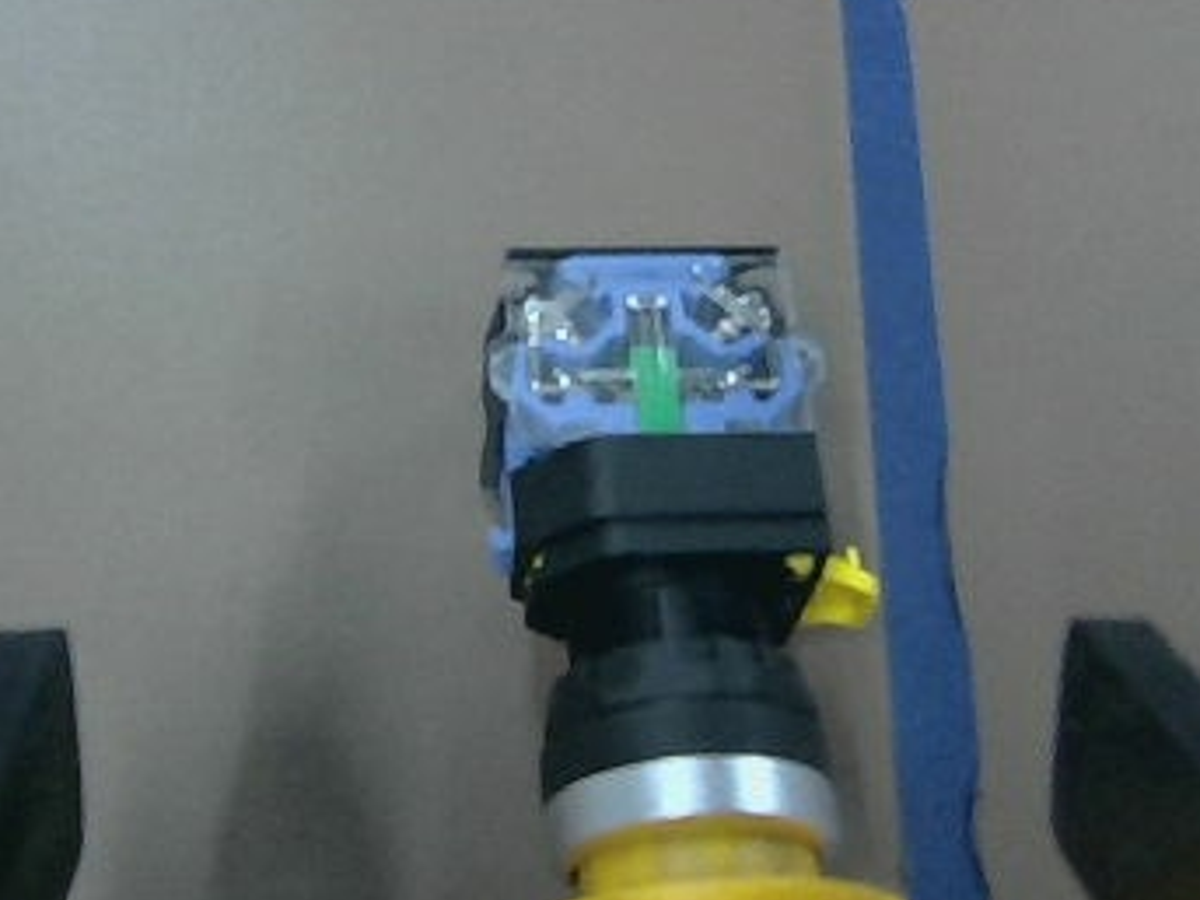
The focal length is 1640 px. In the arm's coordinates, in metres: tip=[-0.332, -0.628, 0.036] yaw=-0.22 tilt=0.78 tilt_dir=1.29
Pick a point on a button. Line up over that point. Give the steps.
Button: pixel (666, 569)
Spot straight below the gripper: (556, 695)
Error right in the image ≈ 0.011 m
Error up in the image ≈ 0.013 m
Image right, in the arm's axes = (cos(yaw), sin(yaw)) = (cos(-0.22), sin(-0.22)) = (0.976, -0.218)
Image up, in the arm's axes = (-sin(yaw), cos(yaw)) = (0.218, 0.976)
Move = error right * image right + error up * image up = 0.011 * (0.976, -0.218) + 0.013 * (0.218, 0.976) = (0.014, 0.010) m
Goal = tip + move = (-0.332, -0.628) + (0.014, 0.010) = (-0.318, -0.618) m
Distance to move = sqrt(0.014^2 + 0.010^2) = 0.017 m
Lined up already (within 0.02 m)? 0.017 < 0.02, so yes
